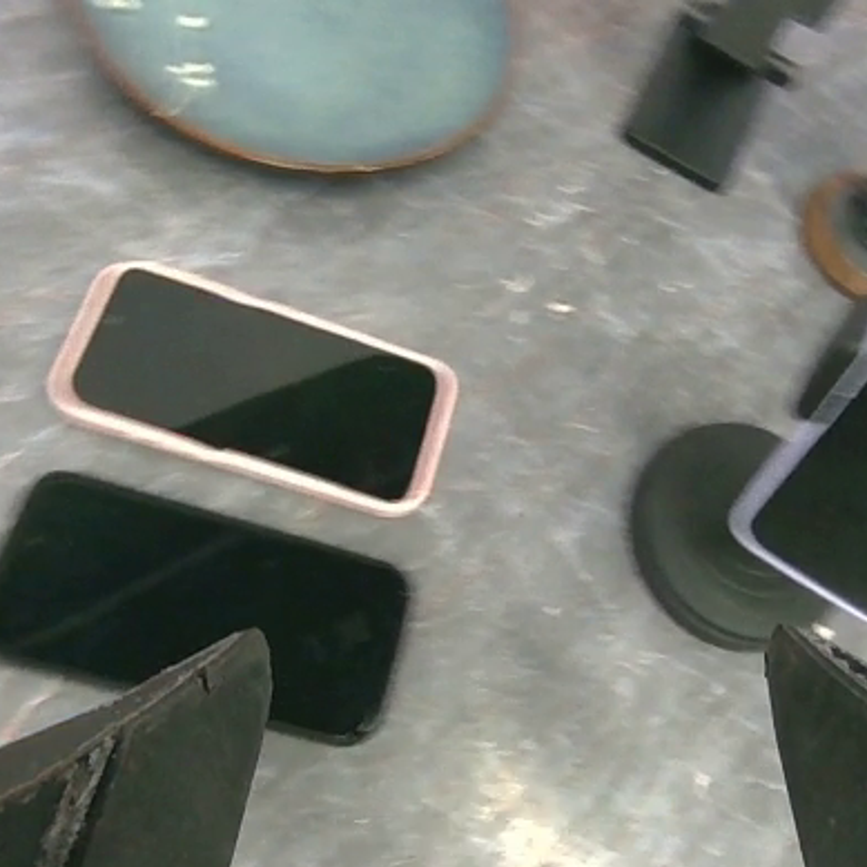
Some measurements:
Suppose a fan blew on the phone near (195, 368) from the side that faces away from the centre of the picture. Which way would it get pushed, left or right? right
If the gripper closed right now aiming at the phone, on which side of the gripper, from the camera's view, would the phone be left behind, left or right? left
